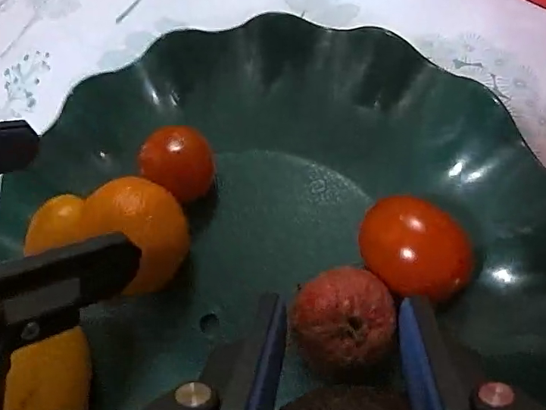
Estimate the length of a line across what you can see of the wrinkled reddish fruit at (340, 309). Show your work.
Physical size: about 3.0 cm
Opposite edges: (326, 270), (362, 369)
Size in the image = sqrt((362 - 326)^2 + (369 - 270)^2) = 105 px
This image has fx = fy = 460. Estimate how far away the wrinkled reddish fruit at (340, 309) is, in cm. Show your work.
Depth = focal length * physical size / size in the image = 460 * 3.0 / 105 = 13.1 cm
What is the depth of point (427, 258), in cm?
12.7
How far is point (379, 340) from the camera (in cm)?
12.2
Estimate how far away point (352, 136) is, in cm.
17.0
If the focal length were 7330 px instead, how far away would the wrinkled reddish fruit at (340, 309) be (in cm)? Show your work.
Depth = focal length * physical size / size in the image = 7330 * 3.0 / 105 = 209.4 cm
